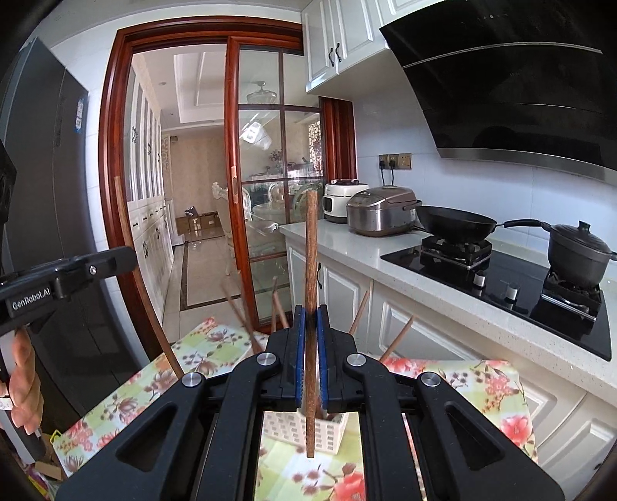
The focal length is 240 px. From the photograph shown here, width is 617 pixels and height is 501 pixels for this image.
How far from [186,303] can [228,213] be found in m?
1.034

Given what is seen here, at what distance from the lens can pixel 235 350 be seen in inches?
20.09

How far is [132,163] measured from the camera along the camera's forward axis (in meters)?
1.377

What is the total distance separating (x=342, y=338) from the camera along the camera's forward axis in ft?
0.316

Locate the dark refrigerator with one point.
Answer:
(50, 192)

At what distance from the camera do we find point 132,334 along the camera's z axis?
3.711ft

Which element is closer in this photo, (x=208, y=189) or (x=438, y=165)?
(x=438, y=165)

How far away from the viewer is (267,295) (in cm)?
167.1

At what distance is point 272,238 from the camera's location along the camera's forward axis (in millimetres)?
1591

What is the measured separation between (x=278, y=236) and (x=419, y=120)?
1.150 meters

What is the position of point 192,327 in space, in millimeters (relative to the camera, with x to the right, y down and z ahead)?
(-1002, 617, 1781)

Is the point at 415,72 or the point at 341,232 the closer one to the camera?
the point at 415,72

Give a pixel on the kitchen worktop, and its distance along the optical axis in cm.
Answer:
(347, 246), 93.6 cm

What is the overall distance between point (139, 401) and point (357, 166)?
1.695m

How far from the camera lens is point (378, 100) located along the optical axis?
1.229 metres

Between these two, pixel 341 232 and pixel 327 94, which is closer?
pixel 341 232

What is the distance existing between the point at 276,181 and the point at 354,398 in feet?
5.075

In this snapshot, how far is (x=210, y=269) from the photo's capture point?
3053 mm

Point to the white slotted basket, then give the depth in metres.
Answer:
(292, 428), 0.259 metres

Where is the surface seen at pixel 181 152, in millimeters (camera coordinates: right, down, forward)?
(-3080, -2448, 4741)
